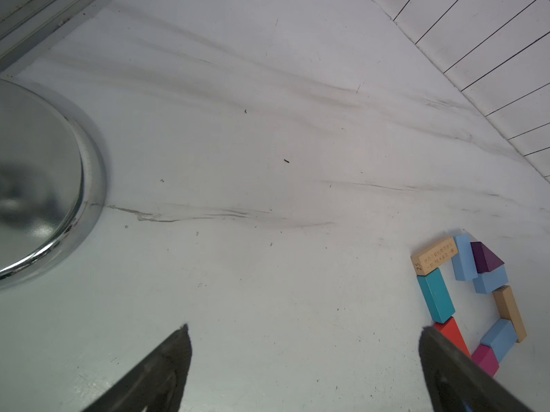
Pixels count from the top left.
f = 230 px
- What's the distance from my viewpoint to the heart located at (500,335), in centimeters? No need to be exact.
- around 31 centimeters
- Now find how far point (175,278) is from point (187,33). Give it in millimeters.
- around 239 millimeters
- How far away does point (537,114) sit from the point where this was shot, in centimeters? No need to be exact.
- around 37 centimeters
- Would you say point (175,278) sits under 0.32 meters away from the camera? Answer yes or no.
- yes
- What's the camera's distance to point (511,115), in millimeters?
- around 395 millimeters
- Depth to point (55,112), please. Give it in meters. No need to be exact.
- around 0.20 meters
